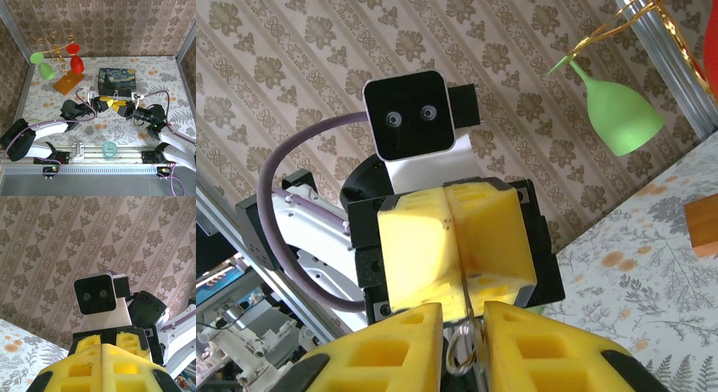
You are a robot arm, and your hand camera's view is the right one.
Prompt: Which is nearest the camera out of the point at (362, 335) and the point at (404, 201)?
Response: point at (362, 335)

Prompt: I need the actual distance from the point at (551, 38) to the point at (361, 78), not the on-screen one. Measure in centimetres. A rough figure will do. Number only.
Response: 45

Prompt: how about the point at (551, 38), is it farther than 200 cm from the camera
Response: Nope.

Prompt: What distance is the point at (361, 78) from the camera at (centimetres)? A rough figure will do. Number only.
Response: 72

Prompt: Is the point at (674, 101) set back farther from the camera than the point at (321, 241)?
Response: Yep.

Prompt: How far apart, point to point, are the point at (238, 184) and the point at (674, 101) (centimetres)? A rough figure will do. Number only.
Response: 106

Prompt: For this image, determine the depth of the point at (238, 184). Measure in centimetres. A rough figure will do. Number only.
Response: 73

